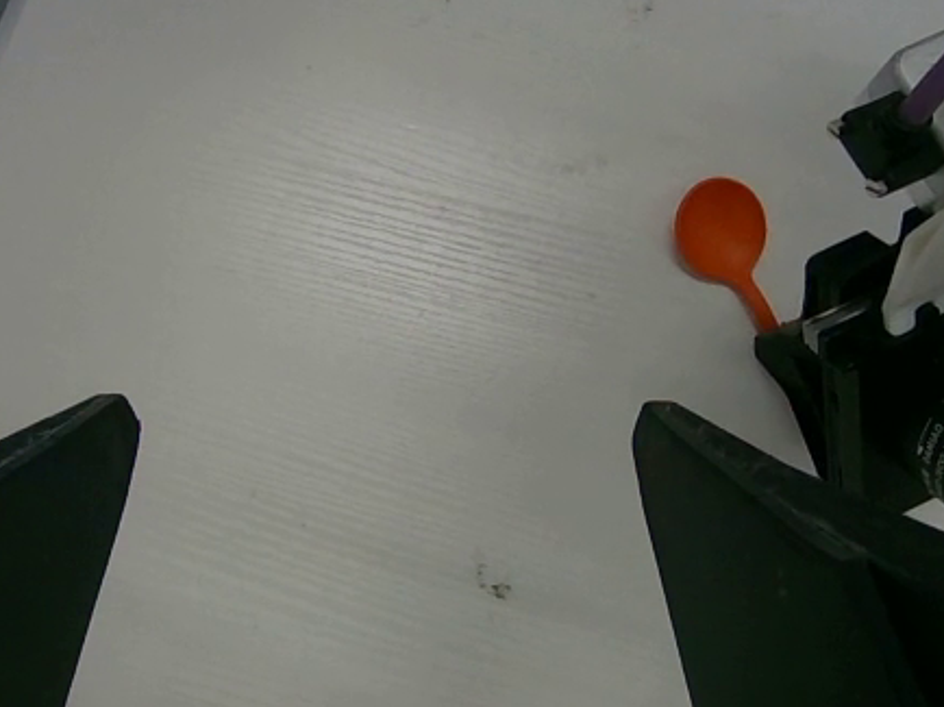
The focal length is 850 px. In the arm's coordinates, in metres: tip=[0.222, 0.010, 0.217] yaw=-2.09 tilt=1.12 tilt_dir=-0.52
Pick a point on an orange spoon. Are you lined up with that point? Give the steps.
Orange spoon: pixel (723, 231)
Spot straight below the gripper: (398, 478)
Gap right in the image ≈ 0.138 m
Gap up in the image ≈ 0.104 m
Image right, in the arm's axes = (cos(yaw), sin(yaw)) = (cos(-2.09), sin(-2.09)) = (-0.496, -0.868)
Image up, in the arm's axes = (-sin(yaw), cos(yaw)) = (0.868, -0.496)
Move = gap right · image right + gap up · image up = 0.138 · (-0.496, -0.868) + 0.104 · (0.868, -0.496) = (0.022, -0.171) m
Goal = tip + move = (0.222, 0.010) + (0.022, -0.171) = (0.244, -0.161) m
Length of the move = √(0.022² + (-0.171)²) = 0.172 m
Lined up (within 0.02 m)? 0.172 ≥ 0.02, so no
